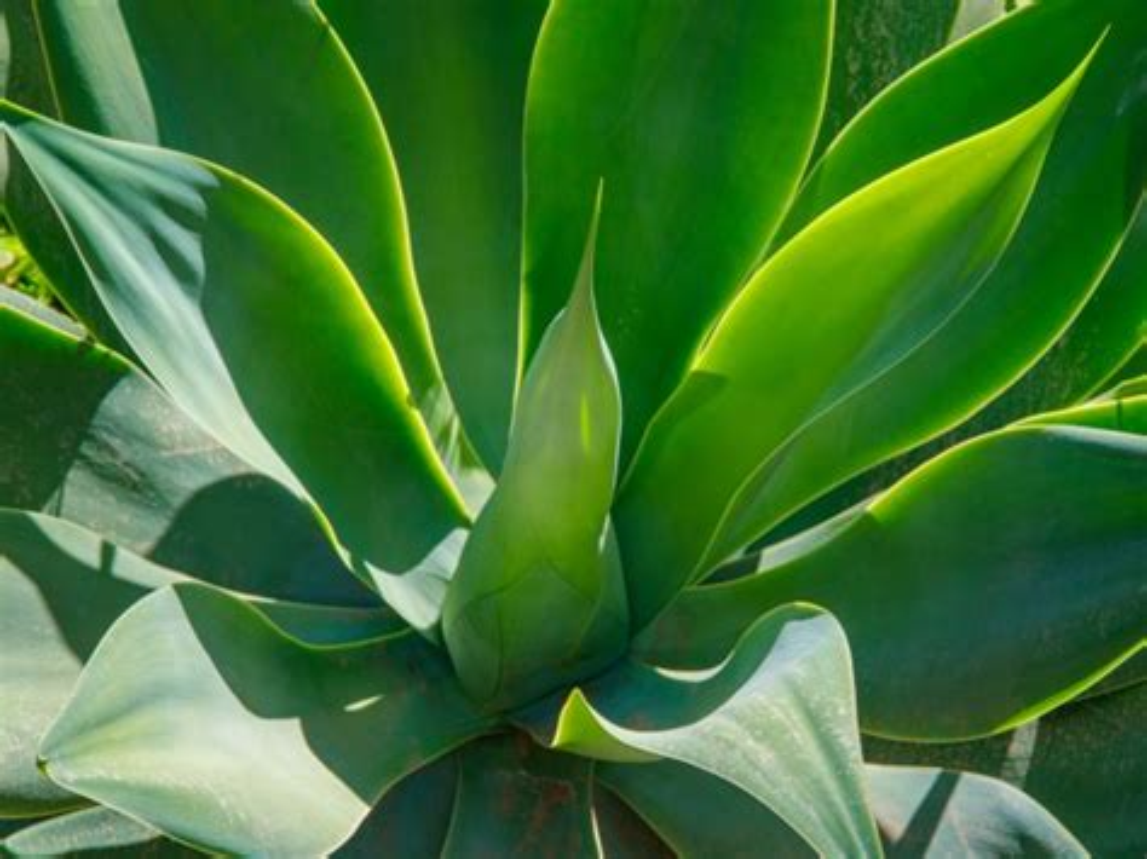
The range from the camera to the green leaf at (836, 347) is 6ft.
Along the camera's viewing axis, the central rosette at (545, 528) is 5ft out.
